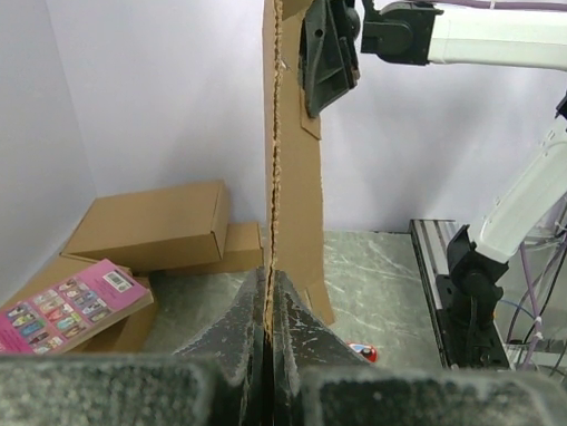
> Distance of the pink booklet near (58, 307) from the lens?
584 millimeters
> Distance of the point at (245, 55) from the lens?
806 millimeters
> Distance of the point at (136, 267) from the lens?
718 millimeters
> Distance of the point at (261, 123) from the lens?
871 millimeters
